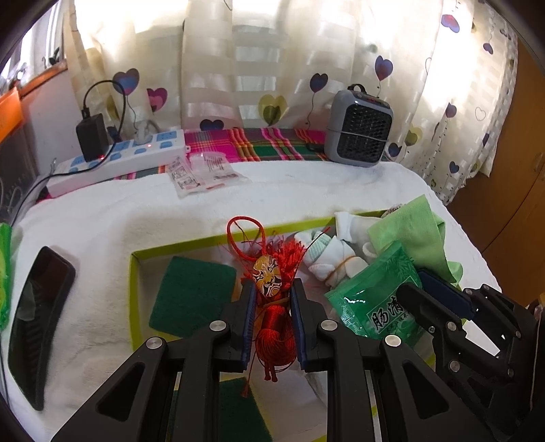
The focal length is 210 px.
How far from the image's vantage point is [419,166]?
647 mm

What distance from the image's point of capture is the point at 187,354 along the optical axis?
6.0 cm

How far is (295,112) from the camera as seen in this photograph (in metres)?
0.379

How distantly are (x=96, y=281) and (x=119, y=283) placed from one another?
0.026m

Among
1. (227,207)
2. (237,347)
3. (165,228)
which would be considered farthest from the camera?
(227,207)

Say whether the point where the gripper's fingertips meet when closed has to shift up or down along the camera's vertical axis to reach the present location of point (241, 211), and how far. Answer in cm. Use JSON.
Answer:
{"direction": "up", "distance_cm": 5.5}

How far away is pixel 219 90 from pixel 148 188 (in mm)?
218

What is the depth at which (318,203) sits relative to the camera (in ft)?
0.803

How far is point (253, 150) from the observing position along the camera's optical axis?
0.332m

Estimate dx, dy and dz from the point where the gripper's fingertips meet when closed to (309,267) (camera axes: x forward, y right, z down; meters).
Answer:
(0.029, 0.029, -0.007)

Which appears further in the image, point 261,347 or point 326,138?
point 326,138

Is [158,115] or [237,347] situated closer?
[237,347]

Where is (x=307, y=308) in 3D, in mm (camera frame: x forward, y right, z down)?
(90, 16, 35)

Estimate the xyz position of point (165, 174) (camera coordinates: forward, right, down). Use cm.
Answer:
(23.6, -13.6, -7.3)

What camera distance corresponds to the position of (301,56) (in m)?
0.277

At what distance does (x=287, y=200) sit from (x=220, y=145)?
18.2 cm

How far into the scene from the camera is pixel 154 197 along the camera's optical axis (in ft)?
0.679

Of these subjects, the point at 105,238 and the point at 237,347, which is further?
the point at 105,238

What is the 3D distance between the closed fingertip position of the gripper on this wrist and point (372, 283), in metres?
0.069

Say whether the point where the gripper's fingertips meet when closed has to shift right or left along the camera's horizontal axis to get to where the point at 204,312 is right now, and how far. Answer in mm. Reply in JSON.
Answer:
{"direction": "left", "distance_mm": 40}

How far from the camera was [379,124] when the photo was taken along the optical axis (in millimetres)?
286

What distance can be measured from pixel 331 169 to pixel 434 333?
282mm

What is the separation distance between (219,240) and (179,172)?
0.124 m

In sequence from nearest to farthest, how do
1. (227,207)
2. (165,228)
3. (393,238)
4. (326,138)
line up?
1. (393,238)
2. (165,228)
3. (227,207)
4. (326,138)

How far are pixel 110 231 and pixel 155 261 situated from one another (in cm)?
8.9

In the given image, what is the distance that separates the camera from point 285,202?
234mm

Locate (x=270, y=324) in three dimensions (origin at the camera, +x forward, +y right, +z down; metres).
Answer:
(0.106, -0.001, 0.050)
